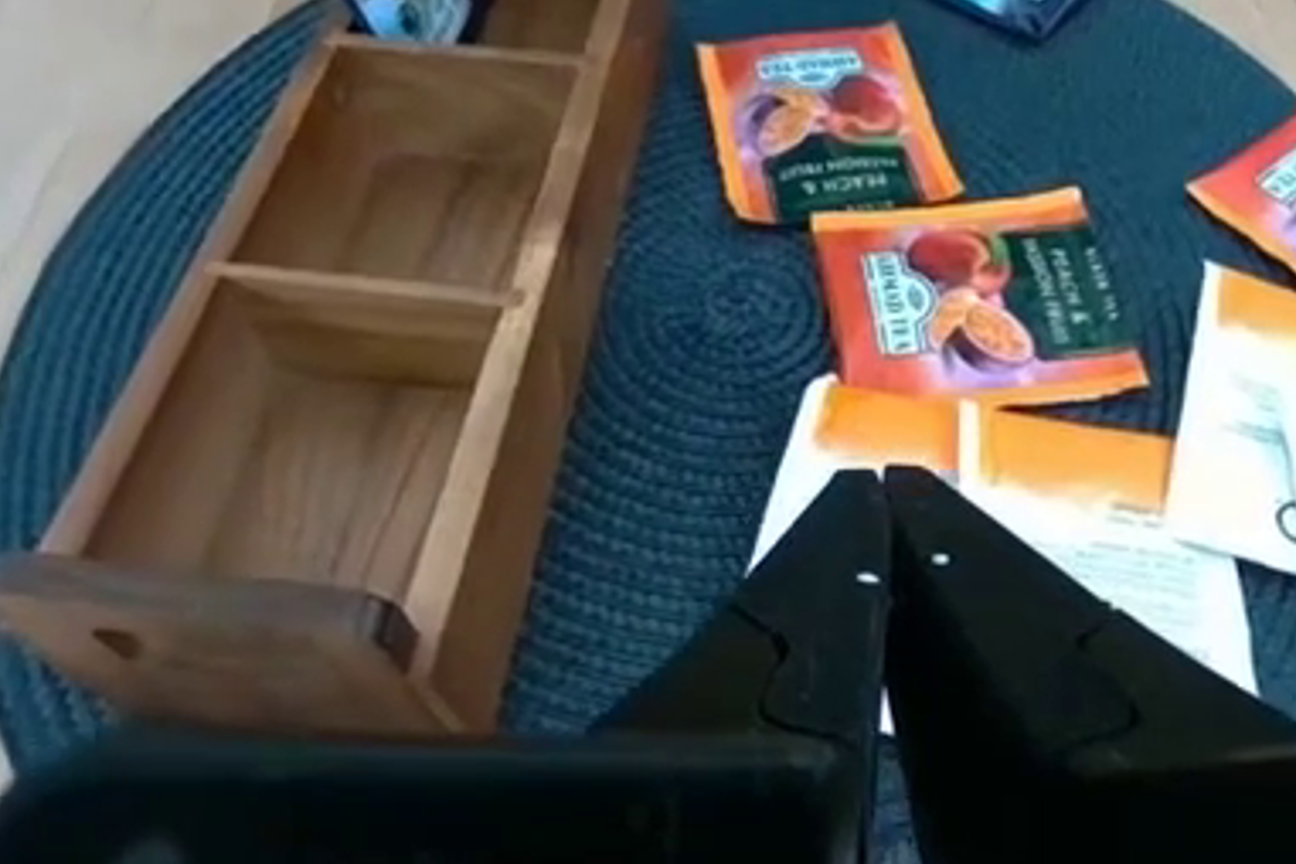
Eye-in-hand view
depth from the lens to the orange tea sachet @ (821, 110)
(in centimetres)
roughly 33.1 centimetres

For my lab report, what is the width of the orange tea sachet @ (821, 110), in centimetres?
roughly 6.5 centimetres

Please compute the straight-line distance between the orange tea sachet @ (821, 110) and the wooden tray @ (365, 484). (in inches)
roughly 6.7 inches

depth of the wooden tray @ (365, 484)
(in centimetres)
roughly 25.0 centimetres

